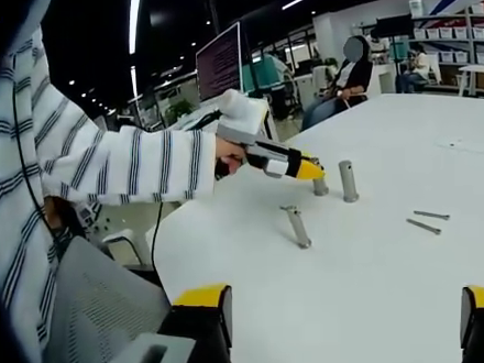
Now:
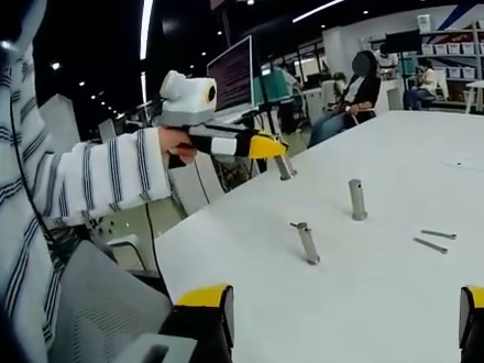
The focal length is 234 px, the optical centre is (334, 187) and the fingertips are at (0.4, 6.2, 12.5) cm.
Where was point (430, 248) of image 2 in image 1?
[423, 228]
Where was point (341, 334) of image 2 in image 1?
[335, 320]
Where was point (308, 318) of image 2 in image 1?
[301, 304]
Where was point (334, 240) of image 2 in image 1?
[326, 222]
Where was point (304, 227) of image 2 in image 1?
[293, 209]
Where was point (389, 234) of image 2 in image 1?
[382, 216]
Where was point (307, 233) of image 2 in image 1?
[297, 216]
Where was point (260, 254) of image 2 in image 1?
[251, 240]
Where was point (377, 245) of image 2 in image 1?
[369, 227]
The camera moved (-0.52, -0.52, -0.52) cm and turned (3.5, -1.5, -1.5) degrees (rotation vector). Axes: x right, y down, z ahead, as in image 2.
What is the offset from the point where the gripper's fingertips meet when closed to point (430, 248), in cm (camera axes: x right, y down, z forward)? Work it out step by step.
Match in image 1: (423, 228)
Lens distortion: too large to triangulate
Estimated depth ~ 28.8 cm
Right of the camera ~ 12.8 cm
Down from the camera ~ 8.2 cm
From the fingertips = (right, down, depth) - fingertips = (12.8, 8.2, 28.8) - (0.4, 6.2, 12.5) = (12.4, 2.0, 16.3) cm
Would closing now pinch that exact spot? no
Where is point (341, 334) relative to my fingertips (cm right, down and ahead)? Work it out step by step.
Match in image 1: (335, 320)
Lens distortion: too large to triangulate
Estimated depth ~ 20.3 cm
Right of the camera ~ 0.7 cm
Down from the camera ~ 15.0 cm
From the fingertips = (right, down, depth) - fingertips = (0.7, 15.0, 20.3) - (0.4, 6.2, 12.5) = (0.3, 8.8, 7.8) cm
Would closing now pinch that exact spot? no
